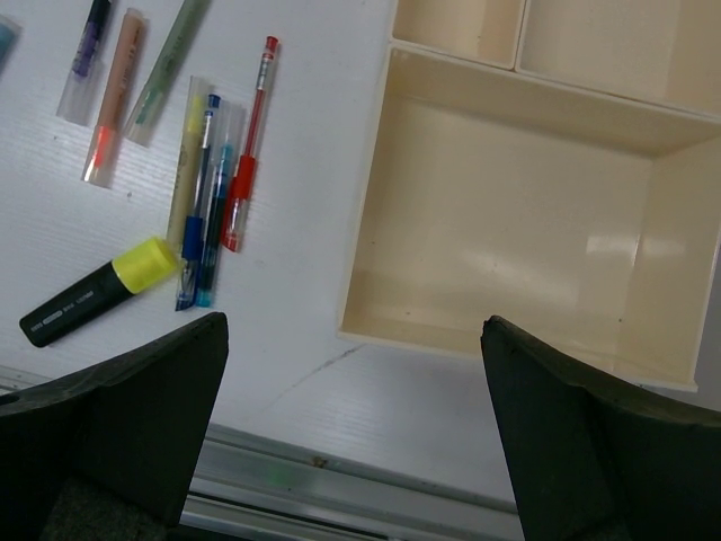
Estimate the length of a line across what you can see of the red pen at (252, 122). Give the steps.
True span: about 14.8 cm
Edges: (229, 249), (269, 37)
Span in pixels = sqrt((269 - 229)^2 + (249 - 37)^2) = 216 px
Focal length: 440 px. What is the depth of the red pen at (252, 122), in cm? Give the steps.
Distance = focal length * true span / span in pixels = 440 * 14.8 / 216 = 30.1 cm
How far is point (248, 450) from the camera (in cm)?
32.0
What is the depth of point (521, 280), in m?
0.329
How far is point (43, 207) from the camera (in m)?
0.294
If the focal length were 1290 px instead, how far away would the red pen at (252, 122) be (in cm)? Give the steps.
Distance = focal length * true span / span in pixels = 1290 * 14.8 / 216 = 88.4 cm
